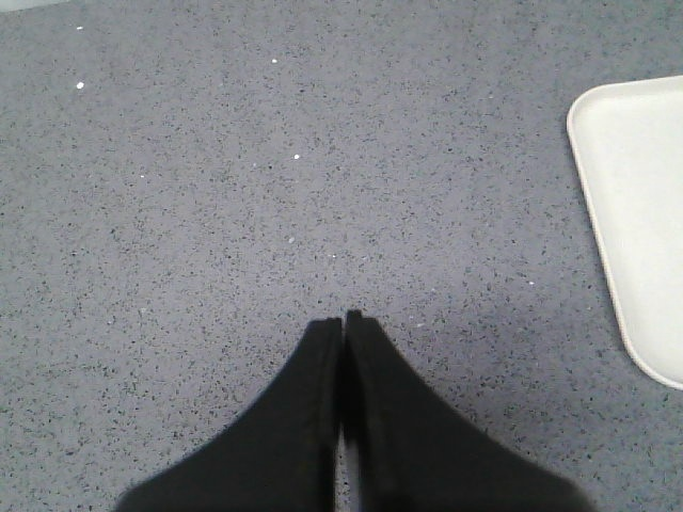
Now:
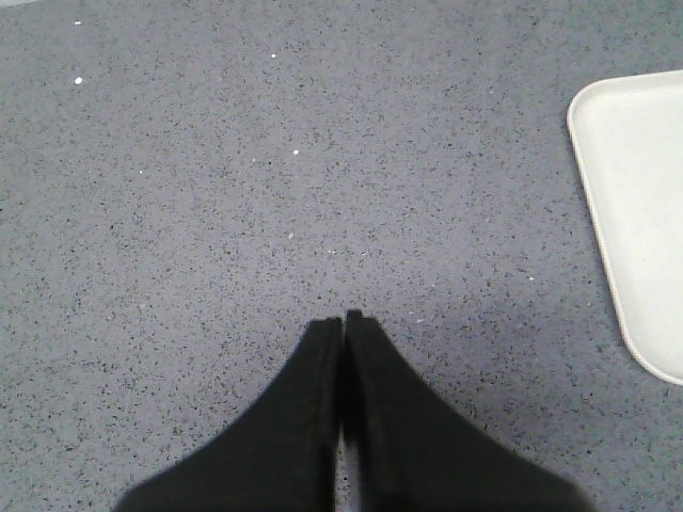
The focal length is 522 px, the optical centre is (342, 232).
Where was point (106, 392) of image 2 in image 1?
[106, 396]
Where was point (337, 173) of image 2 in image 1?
[338, 177]
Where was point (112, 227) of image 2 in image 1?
[113, 231]
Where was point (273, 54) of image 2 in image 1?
[274, 60]
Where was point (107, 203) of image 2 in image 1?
[108, 207]
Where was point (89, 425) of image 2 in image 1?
[89, 429]
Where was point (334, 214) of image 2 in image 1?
[335, 219]
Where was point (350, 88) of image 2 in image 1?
[350, 93]
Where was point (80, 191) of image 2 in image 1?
[81, 195]
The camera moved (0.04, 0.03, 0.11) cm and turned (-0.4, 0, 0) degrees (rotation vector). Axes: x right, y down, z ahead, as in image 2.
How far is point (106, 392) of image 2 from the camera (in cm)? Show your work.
Same point in image 1: (106, 396)
Lens distortion: small
With the camera's turn undone = (106, 396) rotated by (0.4, 0, 0) degrees = (107, 392)
Shift in x = 107 − 106 = 1 px, too small to triangulate
Estimated depth ≈ 36.7 cm
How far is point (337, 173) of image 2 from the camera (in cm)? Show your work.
Same point in image 1: (338, 177)
Lens distortion: small
With the camera's turn undone = (338, 177) rotated by (0.4, 0, 0) degrees = (338, 173)
Shift in x = 338 − 337 = 1 px, too small to triangulate
Estimated depth ≈ 41.1 cm
